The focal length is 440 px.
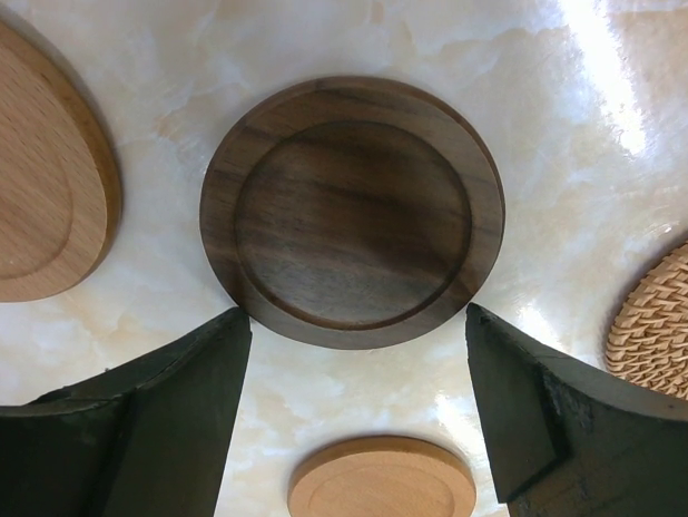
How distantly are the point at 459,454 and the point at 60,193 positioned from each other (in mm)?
184

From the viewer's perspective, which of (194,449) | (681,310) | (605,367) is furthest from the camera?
(605,367)

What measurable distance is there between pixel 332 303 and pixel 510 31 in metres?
0.091

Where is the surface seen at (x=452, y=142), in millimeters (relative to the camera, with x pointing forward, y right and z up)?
(116, 29, 31)

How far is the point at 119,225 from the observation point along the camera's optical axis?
136 mm

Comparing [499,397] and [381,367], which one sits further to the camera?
[381,367]

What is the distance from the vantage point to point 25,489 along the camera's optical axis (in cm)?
5.6

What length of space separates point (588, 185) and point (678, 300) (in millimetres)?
56

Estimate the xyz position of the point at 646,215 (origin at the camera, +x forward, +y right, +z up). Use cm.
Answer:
(13.1, 9.3, 1.3)

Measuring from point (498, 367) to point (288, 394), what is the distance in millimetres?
93

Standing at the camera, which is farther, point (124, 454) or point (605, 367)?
point (605, 367)

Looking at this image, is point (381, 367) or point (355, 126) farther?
point (381, 367)

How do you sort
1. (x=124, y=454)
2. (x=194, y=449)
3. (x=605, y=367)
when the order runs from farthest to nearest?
(x=605, y=367), (x=194, y=449), (x=124, y=454)

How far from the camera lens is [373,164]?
11.9cm

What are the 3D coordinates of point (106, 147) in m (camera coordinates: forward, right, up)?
(0.121, -0.066, 0.031)

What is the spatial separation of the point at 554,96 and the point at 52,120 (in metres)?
0.131

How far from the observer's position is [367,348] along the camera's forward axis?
151 millimetres

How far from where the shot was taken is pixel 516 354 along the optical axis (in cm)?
9.8

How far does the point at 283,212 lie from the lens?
0.416 ft

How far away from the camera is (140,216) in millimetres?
134

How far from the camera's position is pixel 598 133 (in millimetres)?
118

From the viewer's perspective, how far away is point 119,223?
135mm

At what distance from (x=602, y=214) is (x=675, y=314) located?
1.93 inches
